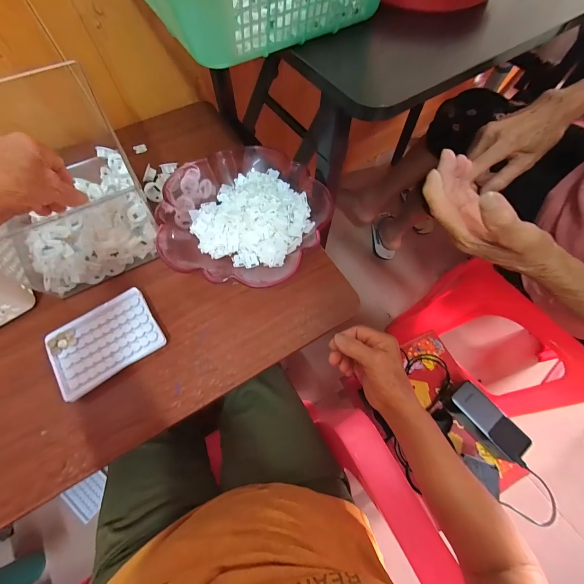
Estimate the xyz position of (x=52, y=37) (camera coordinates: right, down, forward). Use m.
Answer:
(-0.386, -0.409, 0.448)

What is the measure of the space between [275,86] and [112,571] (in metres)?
0.784

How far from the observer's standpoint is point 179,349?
38.6 centimetres

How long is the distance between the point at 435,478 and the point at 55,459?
44.3cm

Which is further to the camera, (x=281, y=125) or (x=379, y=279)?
(x=379, y=279)

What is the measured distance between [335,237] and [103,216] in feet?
2.820

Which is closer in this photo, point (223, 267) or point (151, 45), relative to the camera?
point (223, 267)

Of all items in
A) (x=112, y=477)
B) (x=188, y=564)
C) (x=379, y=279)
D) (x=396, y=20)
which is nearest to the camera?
(x=188, y=564)

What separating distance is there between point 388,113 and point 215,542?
49.6 cm

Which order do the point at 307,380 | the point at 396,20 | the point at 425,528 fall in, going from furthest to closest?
the point at 307,380 → the point at 396,20 → the point at 425,528

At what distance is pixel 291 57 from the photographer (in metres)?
0.318

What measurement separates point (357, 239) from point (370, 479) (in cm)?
88.8

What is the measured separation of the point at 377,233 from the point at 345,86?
0.705 metres

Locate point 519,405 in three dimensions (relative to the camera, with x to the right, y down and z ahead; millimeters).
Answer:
(553, 275, 677)

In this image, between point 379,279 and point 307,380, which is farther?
point 379,279

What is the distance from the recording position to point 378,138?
1242mm

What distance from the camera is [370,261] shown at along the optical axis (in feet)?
3.542

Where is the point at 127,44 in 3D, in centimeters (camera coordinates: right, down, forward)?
(-29.9, -45.0, 50.6)

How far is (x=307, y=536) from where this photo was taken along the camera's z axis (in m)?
0.301

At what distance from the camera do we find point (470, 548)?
0.289m

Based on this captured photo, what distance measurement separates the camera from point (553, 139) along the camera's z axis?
0.336 metres

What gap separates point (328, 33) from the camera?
0.325 metres

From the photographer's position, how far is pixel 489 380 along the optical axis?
997 mm
